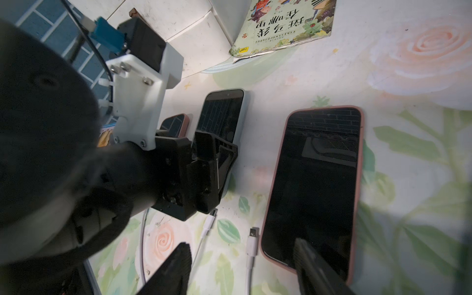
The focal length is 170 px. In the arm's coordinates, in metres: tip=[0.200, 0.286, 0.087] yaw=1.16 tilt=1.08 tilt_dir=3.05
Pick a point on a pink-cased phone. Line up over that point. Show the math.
Pink-cased phone: at (282, 265)
Spot straight below the gripper: (279, 251)
Offset right in the picture: about 0.001 m
Offset up in the picture: about -0.010 m
Picture right, in the arm's axes = (cos(yaw), sin(yaw)) = (cos(1.16), sin(1.16)) = (0.399, 0.917)
Picture up, in the arm's axes = (-sin(yaw), cos(yaw)) = (-0.917, 0.399)
Move = offset right * picture right + offset up * picture up = 0.001 * (0.399, 0.917) + (-0.010) * (-0.917, 0.399) = (0.010, -0.003) m
Goal = tip + move = (0.200, 0.286) + (0.010, -0.003) = (0.210, 0.283) m
Length of the move = sqrt(0.010^2 + (-0.003)^2) = 0.010 m
Lined up already (within 0.02 m)? 0.010 < 0.02, so yes
